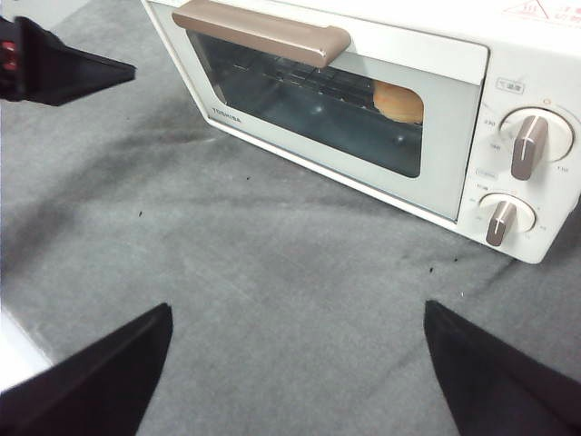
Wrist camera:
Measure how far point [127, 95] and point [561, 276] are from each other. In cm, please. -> 57.6 cm
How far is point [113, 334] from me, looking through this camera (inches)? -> 4.0 in
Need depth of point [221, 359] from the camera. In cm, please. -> 35.0 cm
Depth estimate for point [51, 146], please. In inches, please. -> 22.2 in
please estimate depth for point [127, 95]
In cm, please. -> 59.7 cm
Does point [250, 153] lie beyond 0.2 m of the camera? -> Yes
